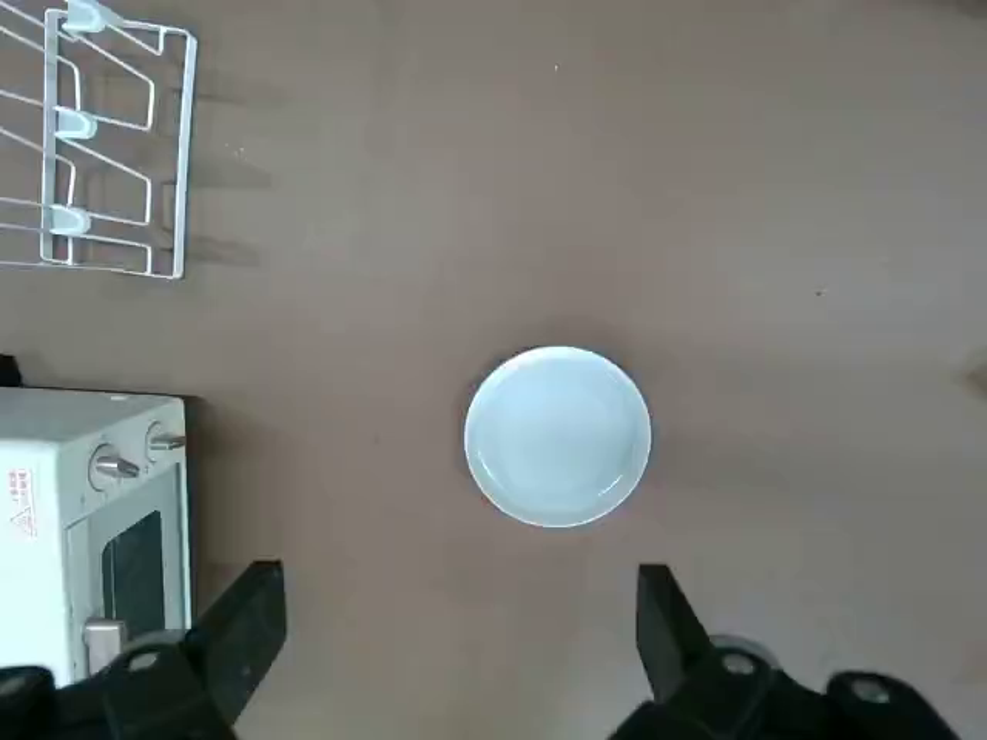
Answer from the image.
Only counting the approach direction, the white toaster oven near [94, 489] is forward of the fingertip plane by twenty-eight centimetres.
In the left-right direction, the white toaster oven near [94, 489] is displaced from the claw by thirty centimetres left.
